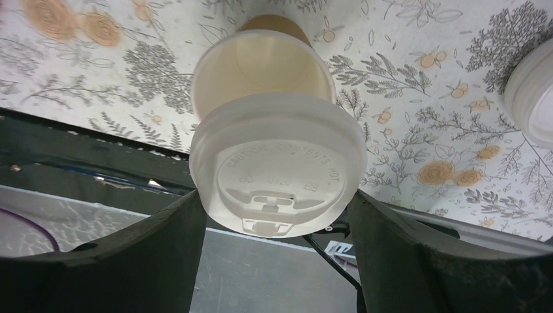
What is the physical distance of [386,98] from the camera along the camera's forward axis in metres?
0.267

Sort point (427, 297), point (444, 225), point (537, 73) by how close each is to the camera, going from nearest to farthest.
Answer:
point (427, 297) → point (537, 73) → point (444, 225)

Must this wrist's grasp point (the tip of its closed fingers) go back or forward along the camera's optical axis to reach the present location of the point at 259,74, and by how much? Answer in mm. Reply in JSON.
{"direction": "forward", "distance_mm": 105}

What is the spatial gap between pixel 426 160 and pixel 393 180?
0.043 m

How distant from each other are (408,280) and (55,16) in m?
0.308

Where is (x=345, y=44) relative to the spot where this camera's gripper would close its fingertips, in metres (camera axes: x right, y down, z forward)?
(0.056, -0.115, 0.087)

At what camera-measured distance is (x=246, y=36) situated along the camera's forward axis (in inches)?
5.64

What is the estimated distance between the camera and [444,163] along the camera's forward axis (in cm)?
31.7

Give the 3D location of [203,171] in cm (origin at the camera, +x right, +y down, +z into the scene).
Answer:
(-3.2, 0.5, 11.9)

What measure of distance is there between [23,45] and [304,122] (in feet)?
0.942

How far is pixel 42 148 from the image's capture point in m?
0.323

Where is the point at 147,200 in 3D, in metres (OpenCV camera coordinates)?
(-0.175, 0.054, 0.373)

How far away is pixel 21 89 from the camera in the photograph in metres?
0.276

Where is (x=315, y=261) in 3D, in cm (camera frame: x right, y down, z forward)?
(6.0, 16.5, 45.8)

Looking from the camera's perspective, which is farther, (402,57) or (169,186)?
(169,186)

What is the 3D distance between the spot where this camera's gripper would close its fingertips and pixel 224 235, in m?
0.300

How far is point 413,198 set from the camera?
356 mm

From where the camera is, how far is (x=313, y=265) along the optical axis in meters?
0.469

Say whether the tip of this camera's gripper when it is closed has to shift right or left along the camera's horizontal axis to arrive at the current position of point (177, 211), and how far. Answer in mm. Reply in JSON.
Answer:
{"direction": "left", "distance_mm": 38}

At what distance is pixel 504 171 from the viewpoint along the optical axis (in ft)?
1.051

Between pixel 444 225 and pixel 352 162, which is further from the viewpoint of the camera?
pixel 444 225

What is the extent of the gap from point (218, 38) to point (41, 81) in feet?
0.603

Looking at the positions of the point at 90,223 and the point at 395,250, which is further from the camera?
the point at 90,223

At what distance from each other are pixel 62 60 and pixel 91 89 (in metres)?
0.032

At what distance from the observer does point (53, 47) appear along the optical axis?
0.247 metres

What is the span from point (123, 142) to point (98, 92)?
0.208ft

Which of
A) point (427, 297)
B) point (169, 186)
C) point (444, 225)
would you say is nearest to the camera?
point (427, 297)
